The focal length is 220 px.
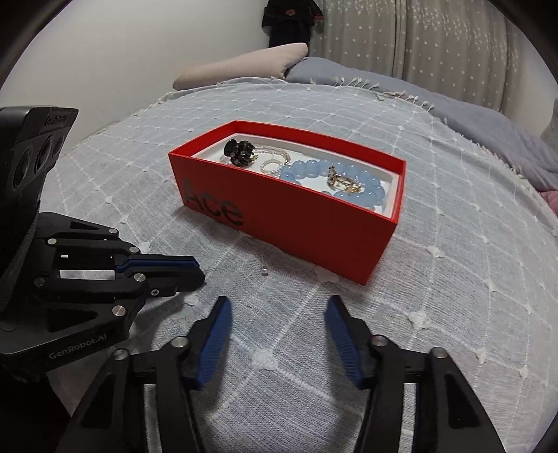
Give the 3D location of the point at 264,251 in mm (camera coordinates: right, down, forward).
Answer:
(-11, 4, 158)

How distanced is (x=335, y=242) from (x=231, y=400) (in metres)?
0.107

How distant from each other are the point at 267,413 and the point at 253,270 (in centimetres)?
9.3

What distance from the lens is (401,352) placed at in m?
0.066

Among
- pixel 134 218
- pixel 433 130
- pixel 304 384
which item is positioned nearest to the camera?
pixel 304 384

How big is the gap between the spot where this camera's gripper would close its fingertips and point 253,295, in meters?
0.019

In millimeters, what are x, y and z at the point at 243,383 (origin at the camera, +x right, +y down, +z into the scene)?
(-19, 73, 97)

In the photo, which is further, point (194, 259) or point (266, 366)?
point (194, 259)

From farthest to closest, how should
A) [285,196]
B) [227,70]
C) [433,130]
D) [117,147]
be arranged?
[227,70] → [433,130] → [117,147] → [285,196]

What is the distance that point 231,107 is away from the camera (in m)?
0.440

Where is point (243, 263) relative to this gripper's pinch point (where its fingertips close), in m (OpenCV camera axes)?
(-0.026, -0.024, 0.021)

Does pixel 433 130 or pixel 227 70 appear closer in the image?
pixel 433 130

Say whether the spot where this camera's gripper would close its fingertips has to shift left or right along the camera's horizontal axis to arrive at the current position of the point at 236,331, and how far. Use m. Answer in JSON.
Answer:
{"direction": "left", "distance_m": 0.027}

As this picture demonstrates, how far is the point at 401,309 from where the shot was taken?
121 mm

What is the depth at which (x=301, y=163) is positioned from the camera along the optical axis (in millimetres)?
158

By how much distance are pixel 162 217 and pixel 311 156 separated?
0.150 meters

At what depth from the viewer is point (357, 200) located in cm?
13.3

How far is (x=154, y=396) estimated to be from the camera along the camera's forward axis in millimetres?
86

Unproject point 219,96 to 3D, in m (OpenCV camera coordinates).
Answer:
(-0.193, -0.484, 0.553)

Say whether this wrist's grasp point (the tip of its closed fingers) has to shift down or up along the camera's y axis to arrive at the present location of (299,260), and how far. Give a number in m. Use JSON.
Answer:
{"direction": "up", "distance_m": 0.026}

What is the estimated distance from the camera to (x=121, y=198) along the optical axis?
0.708 feet

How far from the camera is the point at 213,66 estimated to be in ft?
2.286

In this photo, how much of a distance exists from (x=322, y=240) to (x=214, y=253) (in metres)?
0.081

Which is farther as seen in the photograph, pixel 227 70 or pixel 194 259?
pixel 227 70

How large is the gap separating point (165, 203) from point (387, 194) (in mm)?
203

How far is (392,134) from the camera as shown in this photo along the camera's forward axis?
1.084 feet

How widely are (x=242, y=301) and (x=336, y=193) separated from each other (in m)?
0.093
